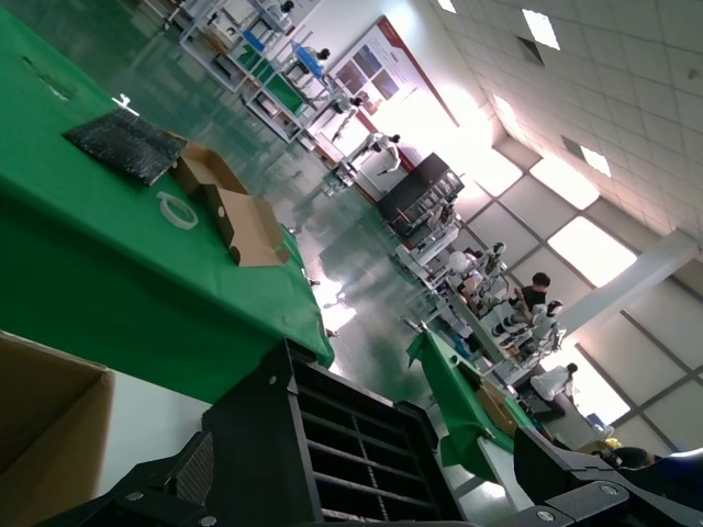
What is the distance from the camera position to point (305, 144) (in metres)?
7.884

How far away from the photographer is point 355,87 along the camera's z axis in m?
7.990

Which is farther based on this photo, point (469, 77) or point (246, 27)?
point (469, 77)

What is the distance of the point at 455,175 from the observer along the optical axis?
819.8 centimetres

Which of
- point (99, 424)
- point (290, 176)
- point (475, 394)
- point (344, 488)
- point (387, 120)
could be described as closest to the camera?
point (99, 424)

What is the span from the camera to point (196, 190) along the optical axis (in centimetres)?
104.0

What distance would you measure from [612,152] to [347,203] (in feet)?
13.747

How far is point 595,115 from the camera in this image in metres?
6.017

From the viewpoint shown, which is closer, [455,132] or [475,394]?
[475,394]

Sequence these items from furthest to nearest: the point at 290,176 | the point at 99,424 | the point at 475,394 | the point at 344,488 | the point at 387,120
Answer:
the point at 387,120, the point at 290,176, the point at 475,394, the point at 344,488, the point at 99,424

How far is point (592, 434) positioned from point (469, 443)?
6.075 metres

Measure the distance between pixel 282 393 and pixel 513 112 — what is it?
9.261 meters

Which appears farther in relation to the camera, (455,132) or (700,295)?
(455,132)

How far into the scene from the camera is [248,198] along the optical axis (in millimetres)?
1201

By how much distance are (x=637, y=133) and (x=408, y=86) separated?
13.438 ft

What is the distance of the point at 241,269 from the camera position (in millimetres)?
1003

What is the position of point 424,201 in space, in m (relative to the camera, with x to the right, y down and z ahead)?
(1.444, -1.146, 8.211)

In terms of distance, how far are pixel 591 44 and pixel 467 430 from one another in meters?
5.121

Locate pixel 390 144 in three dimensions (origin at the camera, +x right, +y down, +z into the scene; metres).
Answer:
(0.784, -2.197, 8.072)

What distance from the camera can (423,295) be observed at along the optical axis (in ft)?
23.296

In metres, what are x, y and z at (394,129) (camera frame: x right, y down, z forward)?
(0.908, -2.606, 8.457)

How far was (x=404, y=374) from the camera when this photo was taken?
4.047 m

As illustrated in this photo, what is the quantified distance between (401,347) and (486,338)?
871 mm
